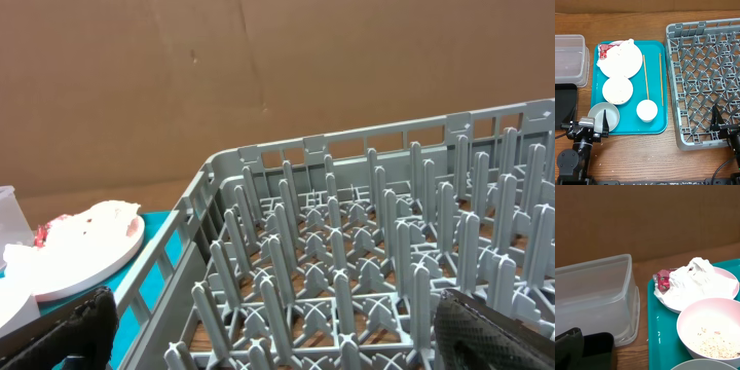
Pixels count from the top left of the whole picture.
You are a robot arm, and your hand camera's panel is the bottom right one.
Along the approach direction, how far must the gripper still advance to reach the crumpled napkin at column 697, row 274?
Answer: approximately 281 mm
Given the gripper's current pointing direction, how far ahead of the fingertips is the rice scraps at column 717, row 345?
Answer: approximately 108 mm
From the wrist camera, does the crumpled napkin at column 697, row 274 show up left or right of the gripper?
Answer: right
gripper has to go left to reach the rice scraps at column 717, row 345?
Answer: nope
